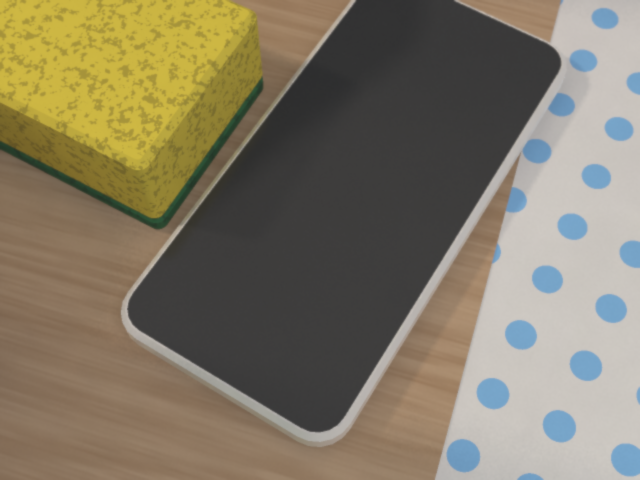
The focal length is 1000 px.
Is the phone near (344, 211) at less than 20 centimetres from the camera? (Y/N) N.
please estimate depth for pixel (526, 216)
I need it in centimetres. Just the number. 29.7
Is pixel (111, 400) more than 20 centimetres from where the picture was taken? (Y/N) Y.
Guess how far pixel (384, 197) is from the lens. I need it in centimetres. Just the number. 29.0
what depth is pixel (354, 73) at
I need it in centimetres. Just the number. 31.0
Say how far pixel (354, 73) is from the phone near (344, 211). I need it in centimetres. Just the number. 4.9
